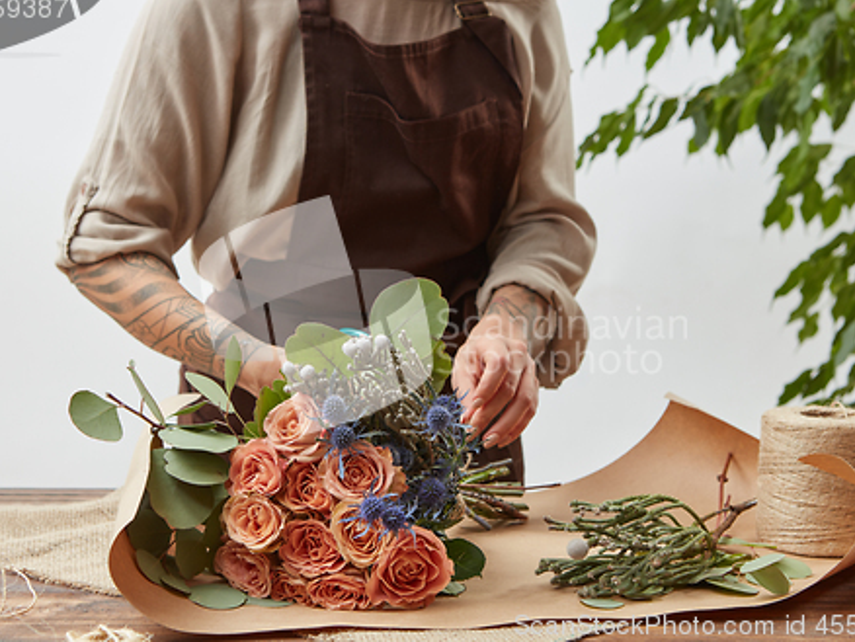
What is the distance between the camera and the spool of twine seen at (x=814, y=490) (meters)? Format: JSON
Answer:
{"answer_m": 1.120}
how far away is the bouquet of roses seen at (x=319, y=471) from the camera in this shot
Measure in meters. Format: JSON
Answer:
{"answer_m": 1.004}
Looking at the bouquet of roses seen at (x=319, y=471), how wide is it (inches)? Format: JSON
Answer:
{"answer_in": 13.1}
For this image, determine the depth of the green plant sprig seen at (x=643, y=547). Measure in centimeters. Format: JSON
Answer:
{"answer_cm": 105.7}
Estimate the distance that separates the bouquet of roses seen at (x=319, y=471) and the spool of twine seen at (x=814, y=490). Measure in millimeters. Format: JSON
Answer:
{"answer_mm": 495}
